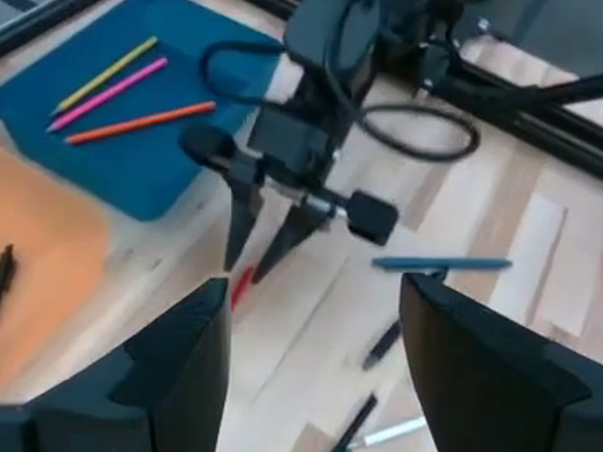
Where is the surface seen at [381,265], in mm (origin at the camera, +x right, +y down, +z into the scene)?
(75, 37, 531)

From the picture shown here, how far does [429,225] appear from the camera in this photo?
57.5 cm

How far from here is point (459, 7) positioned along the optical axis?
0.62 meters

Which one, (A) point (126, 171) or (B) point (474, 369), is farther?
(A) point (126, 171)

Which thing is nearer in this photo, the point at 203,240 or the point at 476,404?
the point at 476,404

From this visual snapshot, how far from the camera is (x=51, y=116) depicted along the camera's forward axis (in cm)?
55.1

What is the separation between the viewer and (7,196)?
469mm

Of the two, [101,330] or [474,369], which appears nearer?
[474,369]

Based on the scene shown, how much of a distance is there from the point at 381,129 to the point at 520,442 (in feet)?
1.97

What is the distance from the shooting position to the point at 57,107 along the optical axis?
55.5 centimetres

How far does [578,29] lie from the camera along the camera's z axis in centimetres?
250.7

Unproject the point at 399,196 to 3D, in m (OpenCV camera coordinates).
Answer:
(0.104, -0.032, 0.590)

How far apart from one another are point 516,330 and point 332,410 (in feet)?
1.25

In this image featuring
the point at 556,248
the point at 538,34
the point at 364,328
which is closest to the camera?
the point at 364,328

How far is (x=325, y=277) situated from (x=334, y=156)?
131 millimetres

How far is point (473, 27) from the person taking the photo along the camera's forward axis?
0.78 m

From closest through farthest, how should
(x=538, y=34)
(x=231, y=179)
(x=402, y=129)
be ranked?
(x=231, y=179)
(x=402, y=129)
(x=538, y=34)

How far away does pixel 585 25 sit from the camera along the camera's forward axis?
253.8 cm

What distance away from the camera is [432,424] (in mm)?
93

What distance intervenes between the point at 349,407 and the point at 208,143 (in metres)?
0.24

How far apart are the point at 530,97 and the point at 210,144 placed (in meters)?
0.42

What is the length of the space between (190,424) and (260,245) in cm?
44.5

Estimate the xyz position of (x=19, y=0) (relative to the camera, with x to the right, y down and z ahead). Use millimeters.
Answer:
(-1033, -824, 1874)
